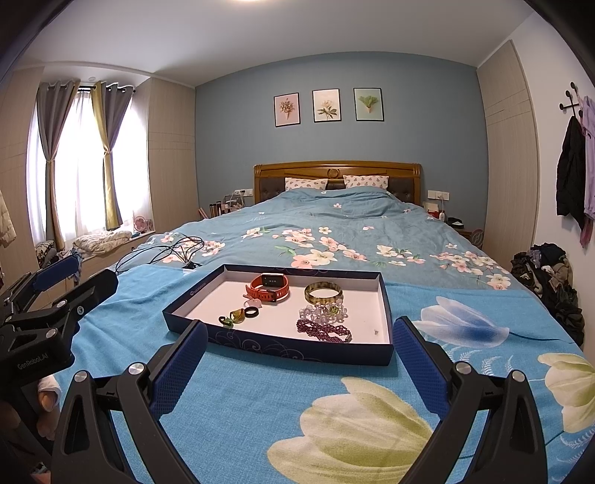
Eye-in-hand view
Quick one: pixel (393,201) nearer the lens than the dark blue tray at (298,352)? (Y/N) N
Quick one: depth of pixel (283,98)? 211.9cm
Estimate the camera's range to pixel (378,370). 21.2cm
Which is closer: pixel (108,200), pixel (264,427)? pixel (264,427)
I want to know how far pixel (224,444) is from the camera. 13.4cm
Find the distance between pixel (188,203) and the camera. 269.6cm
